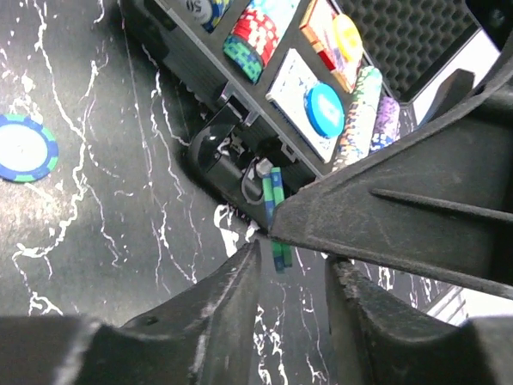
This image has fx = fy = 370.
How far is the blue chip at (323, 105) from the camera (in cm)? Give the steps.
Real size ≈ 4.9 cm
Opposite edges: (316, 85), (334, 137)
Size in pixels = √((334 − 316)² + (137 − 85)²) = 55 px
Depth = focal length × real size / size in pixels = 370 × 4.9 / 55 = 33.0 cm
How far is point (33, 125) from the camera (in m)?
0.22
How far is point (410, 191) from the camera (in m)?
0.12
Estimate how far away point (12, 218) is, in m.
0.21
